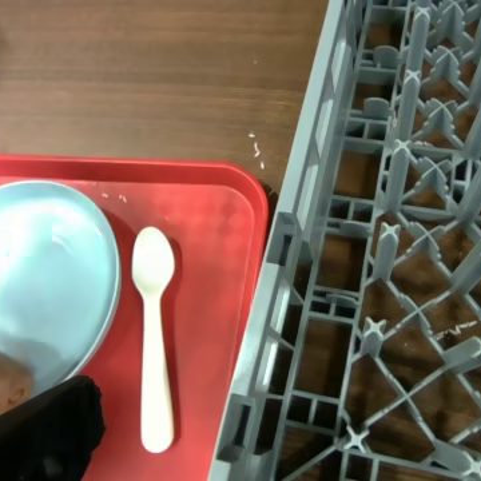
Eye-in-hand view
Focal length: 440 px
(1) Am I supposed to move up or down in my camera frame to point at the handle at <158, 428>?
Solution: down
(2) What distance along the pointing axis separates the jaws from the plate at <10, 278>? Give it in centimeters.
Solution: 22.9
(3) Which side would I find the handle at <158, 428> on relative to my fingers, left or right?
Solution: left
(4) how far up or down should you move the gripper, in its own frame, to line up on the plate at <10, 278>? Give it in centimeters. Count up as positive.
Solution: -10.2
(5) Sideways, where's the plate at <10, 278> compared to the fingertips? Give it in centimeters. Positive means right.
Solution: -24.0
